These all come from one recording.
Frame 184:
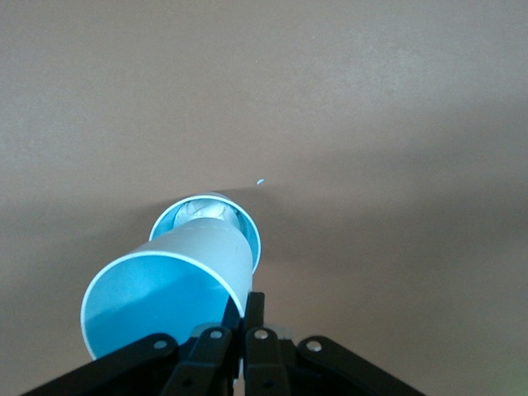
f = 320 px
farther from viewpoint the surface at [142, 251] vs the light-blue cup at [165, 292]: the light-blue cup at [165, 292]
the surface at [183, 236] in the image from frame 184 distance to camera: 160 mm
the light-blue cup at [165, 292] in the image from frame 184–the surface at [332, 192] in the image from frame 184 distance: 181 mm
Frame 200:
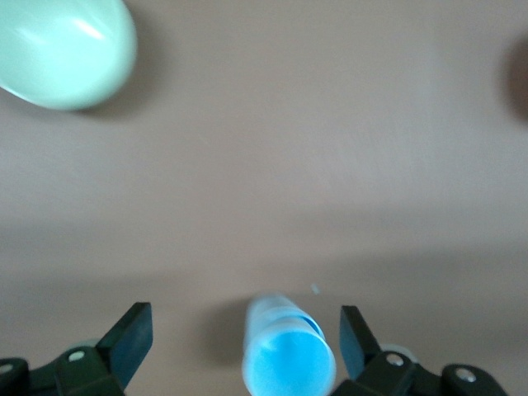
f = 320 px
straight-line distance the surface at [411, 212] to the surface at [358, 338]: 324 mm
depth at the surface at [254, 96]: 370 mm
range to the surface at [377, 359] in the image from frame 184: 351 mm
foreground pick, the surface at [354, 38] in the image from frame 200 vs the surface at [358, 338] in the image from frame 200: the surface at [358, 338] in the image from frame 200
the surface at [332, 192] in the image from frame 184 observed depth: 306 mm
